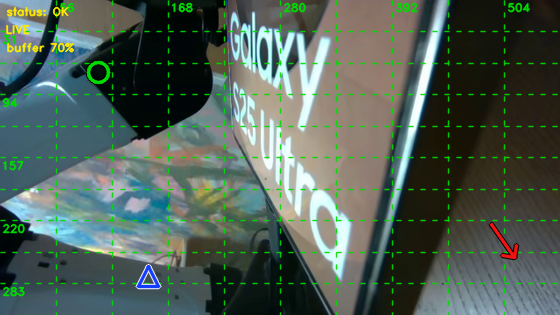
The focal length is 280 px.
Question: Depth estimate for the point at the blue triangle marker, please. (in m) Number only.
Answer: 0.326

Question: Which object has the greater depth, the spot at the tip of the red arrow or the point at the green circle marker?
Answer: spot at the tip of the red arrow

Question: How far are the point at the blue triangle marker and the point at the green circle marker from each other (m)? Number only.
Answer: 0.253

